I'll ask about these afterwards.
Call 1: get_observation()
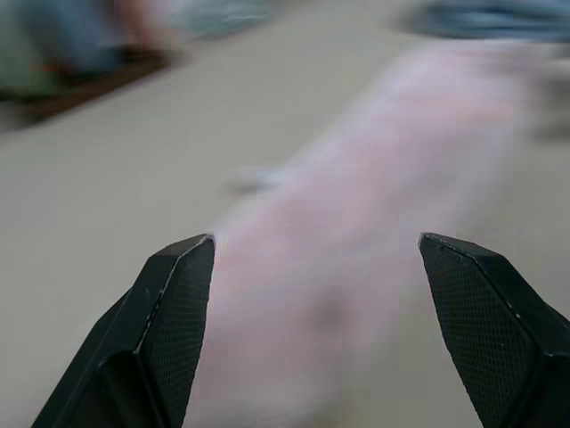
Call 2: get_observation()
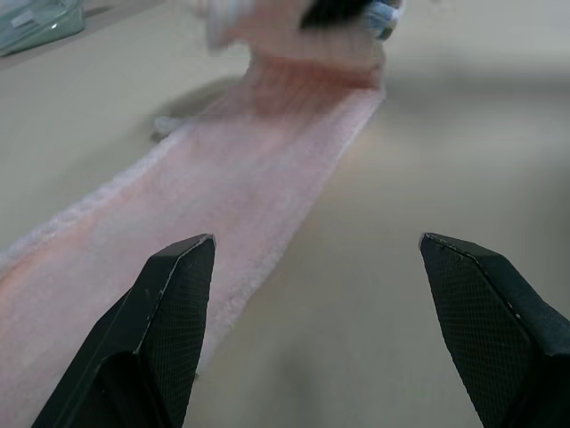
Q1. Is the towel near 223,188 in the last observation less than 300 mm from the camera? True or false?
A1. true

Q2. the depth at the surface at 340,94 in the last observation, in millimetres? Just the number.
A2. 267

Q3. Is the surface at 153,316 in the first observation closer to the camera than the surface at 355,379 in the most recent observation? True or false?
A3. true

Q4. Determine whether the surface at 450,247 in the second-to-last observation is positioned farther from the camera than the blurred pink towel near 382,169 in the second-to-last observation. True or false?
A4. false

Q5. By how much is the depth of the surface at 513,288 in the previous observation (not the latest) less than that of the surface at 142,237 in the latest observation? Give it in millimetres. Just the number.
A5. 118

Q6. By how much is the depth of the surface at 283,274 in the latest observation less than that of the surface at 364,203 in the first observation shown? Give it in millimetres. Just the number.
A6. 60

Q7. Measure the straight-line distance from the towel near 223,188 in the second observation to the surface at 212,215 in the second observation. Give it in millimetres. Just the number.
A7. 21

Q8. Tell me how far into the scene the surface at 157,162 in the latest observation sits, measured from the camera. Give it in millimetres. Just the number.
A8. 233

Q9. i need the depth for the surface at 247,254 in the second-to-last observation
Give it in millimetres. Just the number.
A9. 209

